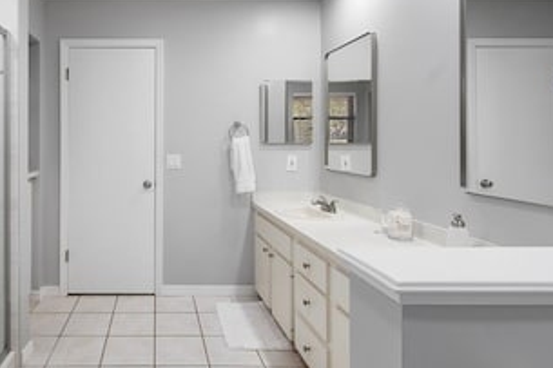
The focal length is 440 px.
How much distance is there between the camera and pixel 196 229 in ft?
12.3

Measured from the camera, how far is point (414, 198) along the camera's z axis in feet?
8.65

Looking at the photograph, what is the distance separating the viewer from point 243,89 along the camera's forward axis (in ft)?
12.3

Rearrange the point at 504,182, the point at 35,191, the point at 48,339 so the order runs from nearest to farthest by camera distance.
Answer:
the point at 504,182
the point at 48,339
the point at 35,191

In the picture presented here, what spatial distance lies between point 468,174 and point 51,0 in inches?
126

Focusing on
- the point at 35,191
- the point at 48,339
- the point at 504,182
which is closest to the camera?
the point at 504,182

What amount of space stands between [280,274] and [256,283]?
29.2 inches

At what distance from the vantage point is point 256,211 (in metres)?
3.68

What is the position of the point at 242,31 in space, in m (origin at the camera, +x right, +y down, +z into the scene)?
(-0.32, -1.29, 3.72)

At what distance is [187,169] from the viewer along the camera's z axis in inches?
145

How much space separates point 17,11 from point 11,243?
1358 mm

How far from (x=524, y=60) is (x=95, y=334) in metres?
2.78

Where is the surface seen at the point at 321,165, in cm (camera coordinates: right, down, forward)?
(31, -16, 386)

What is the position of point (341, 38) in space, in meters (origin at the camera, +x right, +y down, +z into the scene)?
(0.43, -1.09, 3.49)

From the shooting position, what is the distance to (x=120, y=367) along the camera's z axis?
8.24 ft

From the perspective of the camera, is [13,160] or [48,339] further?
[48,339]

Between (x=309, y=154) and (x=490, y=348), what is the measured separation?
3128 mm

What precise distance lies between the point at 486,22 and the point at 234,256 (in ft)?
8.17

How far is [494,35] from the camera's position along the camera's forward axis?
2034 mm

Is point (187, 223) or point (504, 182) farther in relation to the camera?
point (187, 223)

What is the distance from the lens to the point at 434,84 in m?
2.44

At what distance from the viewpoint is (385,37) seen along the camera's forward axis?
2879 mm

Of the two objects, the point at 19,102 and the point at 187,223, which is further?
the point at 187,223
